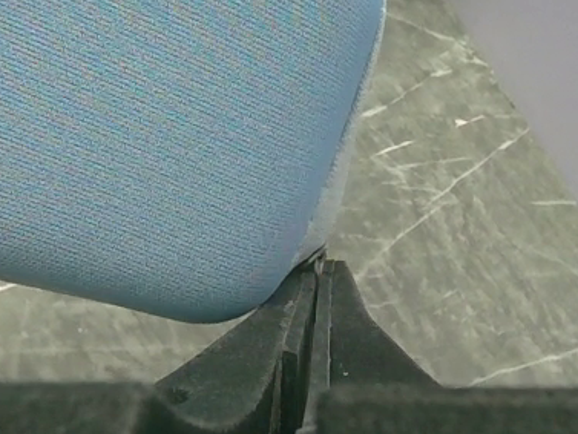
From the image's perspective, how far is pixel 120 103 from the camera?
10.7 centimetres

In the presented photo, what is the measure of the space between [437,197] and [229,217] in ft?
1.682

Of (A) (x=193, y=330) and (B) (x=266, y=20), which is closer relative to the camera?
(B) (x=266, y=20)

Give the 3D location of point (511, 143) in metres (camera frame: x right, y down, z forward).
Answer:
(0.232, -0.077, 0.674)

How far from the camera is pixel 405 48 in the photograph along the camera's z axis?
26.36 inches

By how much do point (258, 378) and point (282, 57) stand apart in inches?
2.11

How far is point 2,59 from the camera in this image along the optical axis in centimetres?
10.3

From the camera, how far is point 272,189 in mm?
113

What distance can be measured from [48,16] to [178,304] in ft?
0.164

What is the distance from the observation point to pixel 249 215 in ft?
0.372

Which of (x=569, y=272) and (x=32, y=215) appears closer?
(x=32, y=215)

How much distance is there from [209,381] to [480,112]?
0.640m

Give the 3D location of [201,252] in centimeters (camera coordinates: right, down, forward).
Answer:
(-1.4, 0.6, 11.3)

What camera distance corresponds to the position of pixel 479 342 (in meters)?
0.555

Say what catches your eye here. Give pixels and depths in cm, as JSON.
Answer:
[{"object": "pouch", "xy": [20, 59], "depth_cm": 10.3}]

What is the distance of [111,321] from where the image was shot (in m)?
0.445

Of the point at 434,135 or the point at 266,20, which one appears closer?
the point at 266,20

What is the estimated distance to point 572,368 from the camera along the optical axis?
1.916 ft
